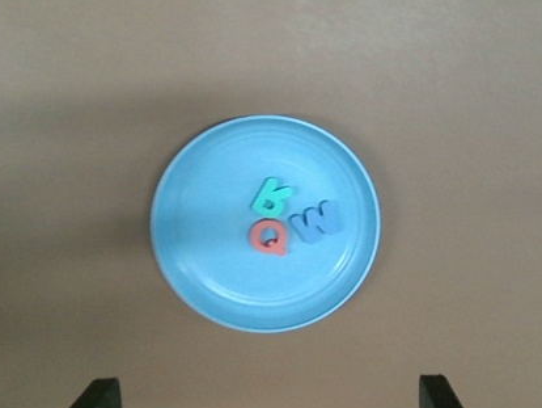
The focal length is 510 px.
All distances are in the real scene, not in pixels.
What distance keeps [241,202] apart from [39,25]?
220 millimetres

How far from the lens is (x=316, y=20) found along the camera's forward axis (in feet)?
1.38

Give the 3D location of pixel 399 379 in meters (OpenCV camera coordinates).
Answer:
(0.132, 0.179, 0.509)

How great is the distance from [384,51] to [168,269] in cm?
26.6

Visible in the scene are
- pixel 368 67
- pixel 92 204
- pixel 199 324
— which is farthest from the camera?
pixel 199 324

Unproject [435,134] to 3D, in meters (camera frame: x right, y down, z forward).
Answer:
(0.147, -0.062, 0.443)

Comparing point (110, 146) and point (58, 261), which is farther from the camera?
point (58, 261)

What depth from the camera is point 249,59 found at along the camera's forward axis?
0.43 metres

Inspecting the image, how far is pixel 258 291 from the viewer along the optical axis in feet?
1.56

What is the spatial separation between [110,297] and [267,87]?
244 mm

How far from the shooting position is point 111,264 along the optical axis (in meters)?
0.48

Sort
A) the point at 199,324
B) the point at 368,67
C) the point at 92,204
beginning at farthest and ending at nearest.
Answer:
the point at 199,324, the point at 92,204, the point at 368,67

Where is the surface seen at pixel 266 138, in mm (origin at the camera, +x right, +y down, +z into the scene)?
(-3, -56, 437)

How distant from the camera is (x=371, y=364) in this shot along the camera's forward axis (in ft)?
1.66

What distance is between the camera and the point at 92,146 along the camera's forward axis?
1.477 feet

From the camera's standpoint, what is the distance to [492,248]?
1.542ft

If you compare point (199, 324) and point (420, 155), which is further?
point (199, 324)

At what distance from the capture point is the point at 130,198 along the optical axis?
18.19 inches

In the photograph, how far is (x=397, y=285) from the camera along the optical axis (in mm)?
481

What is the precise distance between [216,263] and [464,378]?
28.0 cm

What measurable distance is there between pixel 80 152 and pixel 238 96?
0.15 m

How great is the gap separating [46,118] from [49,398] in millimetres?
277
